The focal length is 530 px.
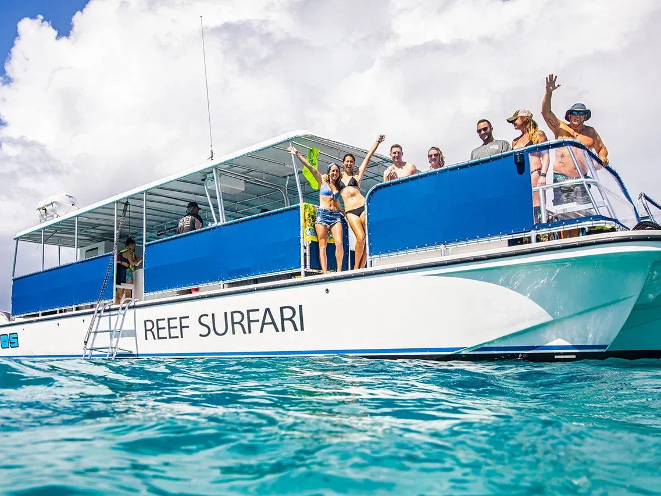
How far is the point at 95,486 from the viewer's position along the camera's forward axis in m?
1.83

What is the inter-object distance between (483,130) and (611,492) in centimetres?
500

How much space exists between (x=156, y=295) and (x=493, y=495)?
829 centimetres

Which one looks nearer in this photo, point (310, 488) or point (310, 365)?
point (310, 488)

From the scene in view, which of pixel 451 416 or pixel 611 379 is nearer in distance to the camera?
pixel 451 416

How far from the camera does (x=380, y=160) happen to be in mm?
8577

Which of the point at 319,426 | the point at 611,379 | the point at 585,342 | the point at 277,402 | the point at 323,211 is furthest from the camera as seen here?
the point at 323,211

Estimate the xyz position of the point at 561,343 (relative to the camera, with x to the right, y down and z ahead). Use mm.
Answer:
(2205, 914, 5018)

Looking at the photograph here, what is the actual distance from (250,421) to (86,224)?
10657mm

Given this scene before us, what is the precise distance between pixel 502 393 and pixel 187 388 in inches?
86.3

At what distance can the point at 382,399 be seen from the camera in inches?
127

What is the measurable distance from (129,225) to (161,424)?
1007 centimetres

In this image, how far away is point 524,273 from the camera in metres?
5.09

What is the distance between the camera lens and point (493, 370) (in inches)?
185

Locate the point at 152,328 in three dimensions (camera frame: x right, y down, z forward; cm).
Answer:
(-277, 126, 826)

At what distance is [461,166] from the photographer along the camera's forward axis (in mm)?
5594

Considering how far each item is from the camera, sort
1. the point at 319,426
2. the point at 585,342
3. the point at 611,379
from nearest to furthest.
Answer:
the point at 319,426 → the point at 611,379 → the point at 585,342

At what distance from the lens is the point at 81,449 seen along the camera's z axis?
2229 millimetres

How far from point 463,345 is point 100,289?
6.98 meters

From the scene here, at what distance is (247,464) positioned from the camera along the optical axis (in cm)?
203

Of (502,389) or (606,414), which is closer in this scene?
(606,414)

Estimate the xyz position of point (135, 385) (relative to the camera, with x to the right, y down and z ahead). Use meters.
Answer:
(-1.47, 1.03, 3.99)

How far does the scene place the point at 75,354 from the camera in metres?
9.47
